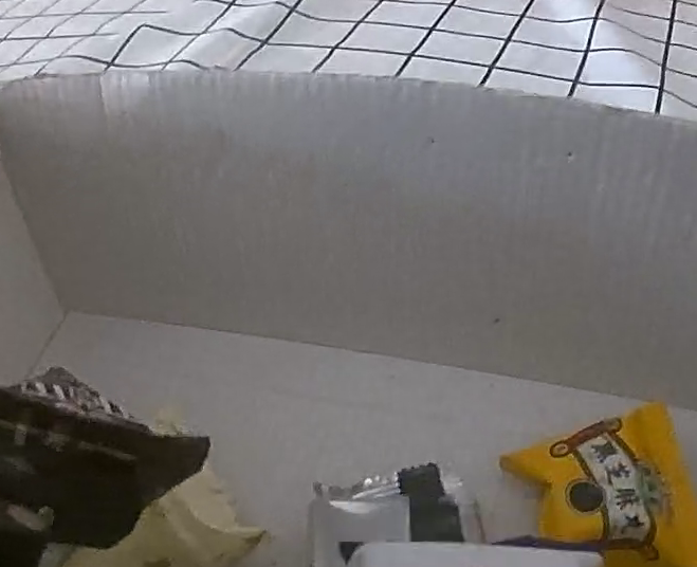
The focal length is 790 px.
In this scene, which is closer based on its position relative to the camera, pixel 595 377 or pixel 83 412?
pixel 83 412

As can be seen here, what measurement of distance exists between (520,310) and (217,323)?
116 millimetres

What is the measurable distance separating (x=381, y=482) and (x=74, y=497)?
107mm

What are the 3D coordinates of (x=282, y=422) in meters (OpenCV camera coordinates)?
(-0.023, 0.047, 0.267)

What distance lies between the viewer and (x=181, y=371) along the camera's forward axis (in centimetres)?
28.8

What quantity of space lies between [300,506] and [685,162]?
0.154 m

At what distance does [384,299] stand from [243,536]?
9.3cm

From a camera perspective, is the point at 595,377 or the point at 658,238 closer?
the point at 658,238

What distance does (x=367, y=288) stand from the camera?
0.857 feet

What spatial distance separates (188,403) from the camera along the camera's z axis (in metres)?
0.278

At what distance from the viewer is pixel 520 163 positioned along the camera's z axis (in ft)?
0.693

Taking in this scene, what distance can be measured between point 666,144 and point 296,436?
0.150 m

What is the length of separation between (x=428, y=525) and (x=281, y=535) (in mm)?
55

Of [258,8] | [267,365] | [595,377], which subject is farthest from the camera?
[258,8]

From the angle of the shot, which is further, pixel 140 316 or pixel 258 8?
pixel 258 8

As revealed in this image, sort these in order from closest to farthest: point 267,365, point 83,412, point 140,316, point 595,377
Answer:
point 83,412
point 595,377
point 267,365
point 140,316

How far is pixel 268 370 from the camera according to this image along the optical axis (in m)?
0.283

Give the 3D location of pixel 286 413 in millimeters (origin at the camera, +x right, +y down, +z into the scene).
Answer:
(-22, 44, 269)

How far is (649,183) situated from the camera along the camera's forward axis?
0.200 meters

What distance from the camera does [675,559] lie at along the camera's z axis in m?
0.193

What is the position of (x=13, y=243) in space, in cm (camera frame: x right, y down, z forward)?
(-12.7, -2.0, 28.2)

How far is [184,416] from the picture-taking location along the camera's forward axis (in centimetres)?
27.4

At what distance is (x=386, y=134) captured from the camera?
22.0 cm
